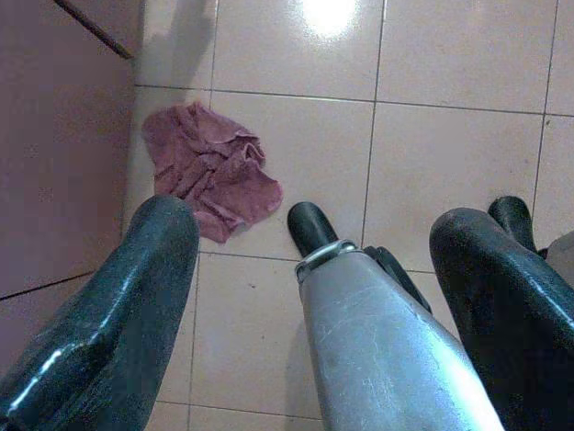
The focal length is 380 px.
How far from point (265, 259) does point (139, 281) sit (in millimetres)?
621

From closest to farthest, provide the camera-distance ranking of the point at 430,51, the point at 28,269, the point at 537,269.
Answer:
1. the point at 537,269
2. the point at 28,269
3. the point at 430,51

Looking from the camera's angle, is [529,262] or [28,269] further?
[28,269]

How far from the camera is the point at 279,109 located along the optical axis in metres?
0.661

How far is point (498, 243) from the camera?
0.077 metres

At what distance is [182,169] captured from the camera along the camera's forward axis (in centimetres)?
66.8

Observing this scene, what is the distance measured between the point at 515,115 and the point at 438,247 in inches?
26.57

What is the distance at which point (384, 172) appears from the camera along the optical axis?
26.01 inches

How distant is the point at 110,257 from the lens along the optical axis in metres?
0.071

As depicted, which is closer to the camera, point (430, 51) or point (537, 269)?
point (537, 269)

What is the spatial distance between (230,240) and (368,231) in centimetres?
25.1

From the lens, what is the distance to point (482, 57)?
2.080 ft

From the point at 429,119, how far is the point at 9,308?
0.655 metres

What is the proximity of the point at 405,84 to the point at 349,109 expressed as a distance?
107 millimetres

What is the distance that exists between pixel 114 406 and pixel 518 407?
0.234 feet

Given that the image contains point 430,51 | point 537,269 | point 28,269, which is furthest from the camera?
point 430,51

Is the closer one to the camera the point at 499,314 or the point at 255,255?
the point at 499,314

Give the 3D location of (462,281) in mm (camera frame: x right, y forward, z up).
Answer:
(40, 85, -15)

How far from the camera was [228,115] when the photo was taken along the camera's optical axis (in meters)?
0.667

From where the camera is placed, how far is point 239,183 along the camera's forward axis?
665 millimetres

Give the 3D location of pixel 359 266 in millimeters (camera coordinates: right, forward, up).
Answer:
(43, 220, -30)

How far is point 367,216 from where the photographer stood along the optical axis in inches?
26.28

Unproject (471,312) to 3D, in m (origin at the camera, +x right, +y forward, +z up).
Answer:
(0.042, 0.084, -0.022)
